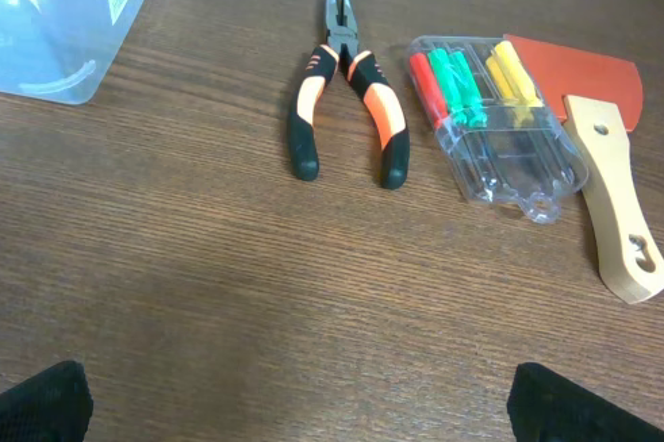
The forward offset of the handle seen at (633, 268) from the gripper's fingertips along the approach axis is 113 mm.
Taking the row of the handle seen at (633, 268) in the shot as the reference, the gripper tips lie below it.
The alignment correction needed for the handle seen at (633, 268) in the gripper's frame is 163 mm right and 36 mm down.
